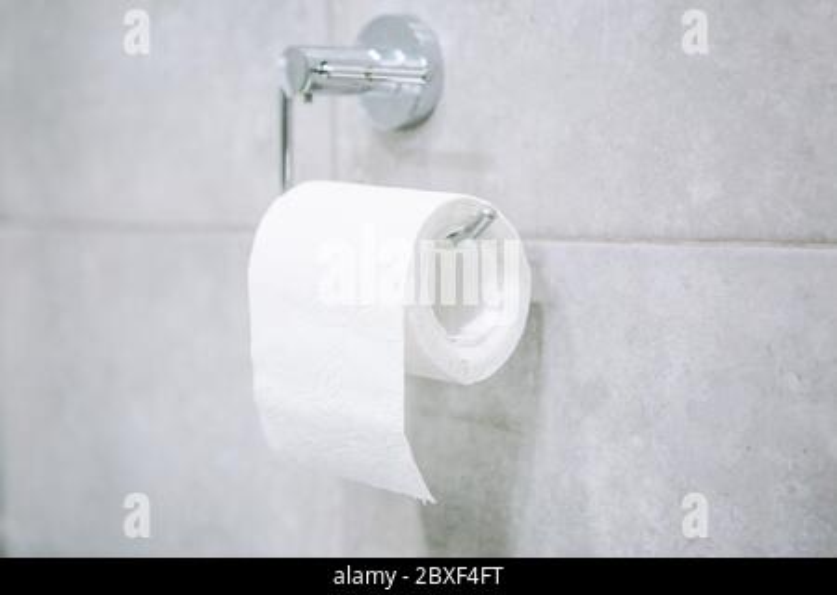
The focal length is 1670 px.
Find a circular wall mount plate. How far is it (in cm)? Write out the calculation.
Position in the image: (404, 52)
Edges: (400, 15), (406, 127)
Apparent size = sqrt((406 - 400)**2 + (127 - 15)**2) = 112 px
True size ~ 5.4 cm
Distance from the camera = focal length * true size / apparent size = 1670 * 5.4 / 112 = 80.5 cm
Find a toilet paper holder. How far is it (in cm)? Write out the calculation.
Position in the image: (378, 84)
Edges: (289, 47), (495, 212)
Apparent size = sqrt((495 - 289)**2 + (212 - 47)**2) = 264 px
True size ~ 12.6 cm
Distance from the camera = focal length * true size / apparent size = 1670 * 12.6 / 264 = 79.7 cm
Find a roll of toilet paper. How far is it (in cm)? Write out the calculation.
Position in the image: (372, 320)
Edges: (291, 458), (451, 194)
Apparent size = sqrt((451 - 291)**2 + (458 - 194)**2) = 309 px
True size ~ 13.3 cm
Distance from the camera = focal length * true size / apparent size = 1670 * 13.3 / 309 = 71.9 cm
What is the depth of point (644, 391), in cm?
73.2
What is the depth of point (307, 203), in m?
0.740
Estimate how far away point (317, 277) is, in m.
0.720
